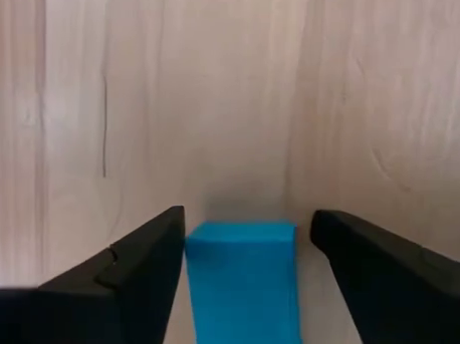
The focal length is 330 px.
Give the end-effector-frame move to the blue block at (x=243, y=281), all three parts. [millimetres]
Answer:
7 millimeters to the left / 6 millimeters down / 23 millimeters back.
